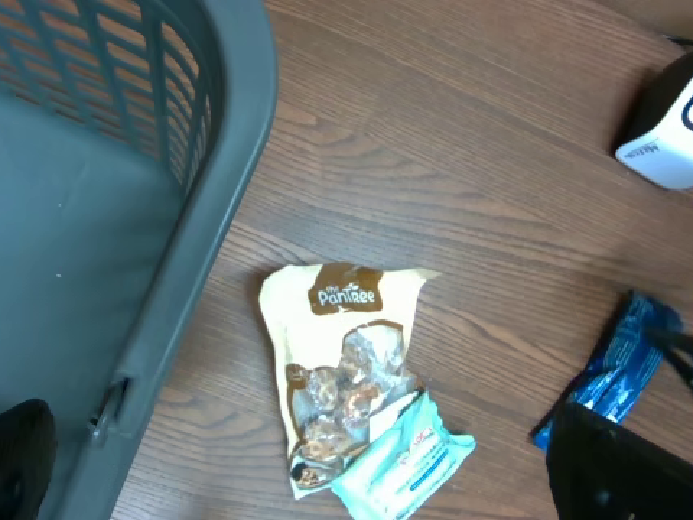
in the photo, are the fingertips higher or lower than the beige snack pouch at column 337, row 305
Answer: Lower
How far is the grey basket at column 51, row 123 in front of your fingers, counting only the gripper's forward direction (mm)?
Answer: About 329 mm
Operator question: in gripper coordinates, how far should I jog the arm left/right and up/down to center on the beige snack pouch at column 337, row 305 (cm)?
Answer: Right 3.5 cm, down 13.8 cm
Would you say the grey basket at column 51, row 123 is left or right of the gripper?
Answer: Left
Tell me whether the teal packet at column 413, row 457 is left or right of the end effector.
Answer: Right
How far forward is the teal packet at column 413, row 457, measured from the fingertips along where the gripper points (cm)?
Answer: About 22.3 cm
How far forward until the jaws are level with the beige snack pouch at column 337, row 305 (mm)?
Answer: About 273 mm
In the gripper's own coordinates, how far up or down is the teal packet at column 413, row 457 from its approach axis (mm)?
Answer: Down 262 mm
